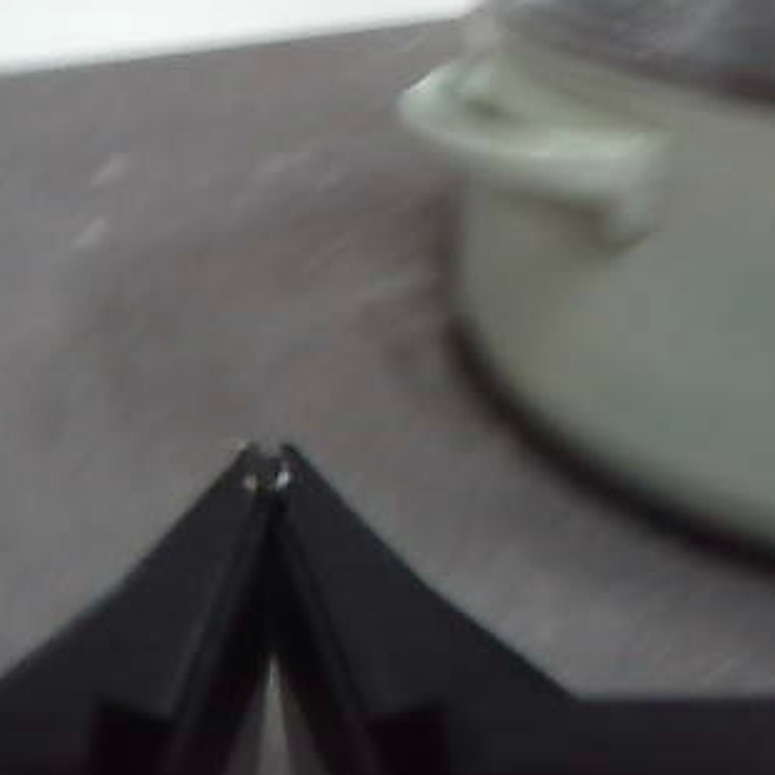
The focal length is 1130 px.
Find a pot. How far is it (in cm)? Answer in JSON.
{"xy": [741, 108], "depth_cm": 24.8}
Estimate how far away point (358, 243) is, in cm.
49.1
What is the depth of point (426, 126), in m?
0.28
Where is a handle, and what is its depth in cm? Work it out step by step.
Position in the image: (536, 141)
Endpoints: (411, 87), (658, 197)
Apparent span = sqrt((658 - 411)^2 + (197 - 87)^2) = 270 px
Physical span ≈ 6.9 cm
Depth = focal length * physical span / apparent span = 1130 * 6.9 / 270 = 28.9 cm
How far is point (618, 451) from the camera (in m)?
0.31
